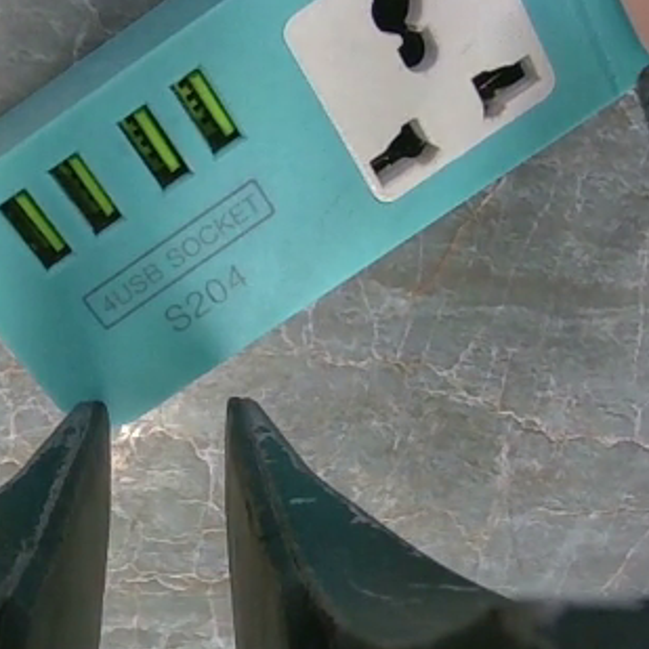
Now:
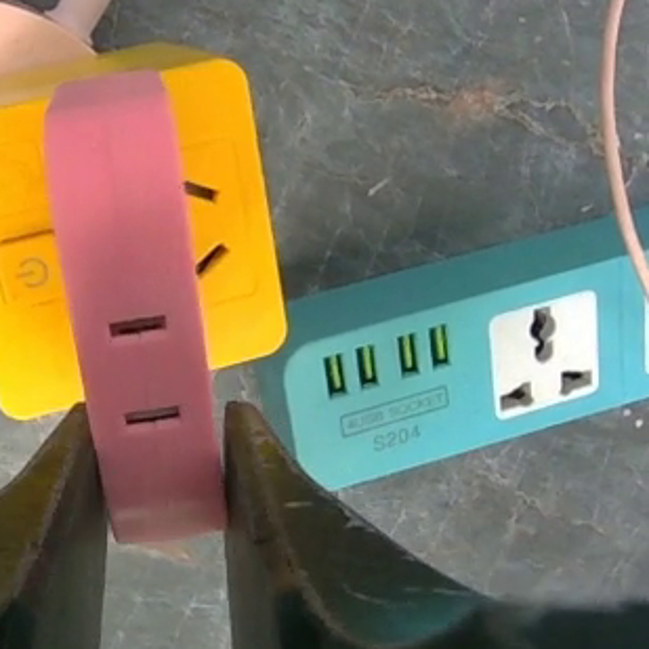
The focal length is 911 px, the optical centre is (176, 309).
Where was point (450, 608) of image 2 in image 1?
on the gripper
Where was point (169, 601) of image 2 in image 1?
out of view
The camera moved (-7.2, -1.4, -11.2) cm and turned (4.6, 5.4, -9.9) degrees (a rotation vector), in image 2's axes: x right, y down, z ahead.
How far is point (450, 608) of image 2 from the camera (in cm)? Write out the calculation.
Same point in image 1: it moves with the camera, so can't triangulate
Estimated depth ≈ 7.1 cm
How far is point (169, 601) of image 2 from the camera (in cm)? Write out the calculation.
Same point in image 1: out of view, so can't triangulate
Estimated depth ≈ 30.2 cm
